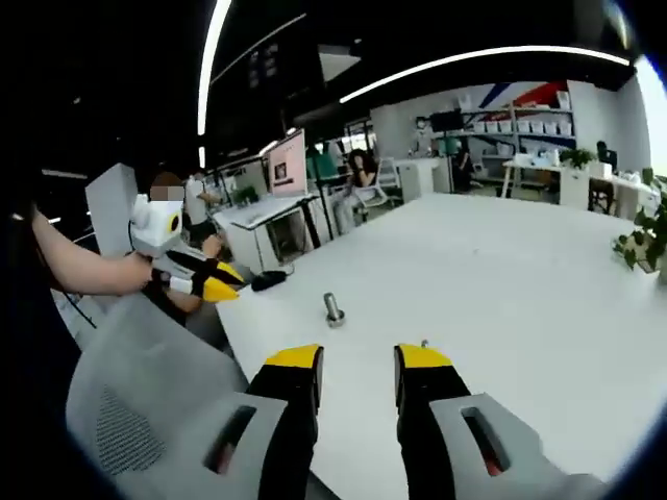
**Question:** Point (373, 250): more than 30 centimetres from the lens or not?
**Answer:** yes

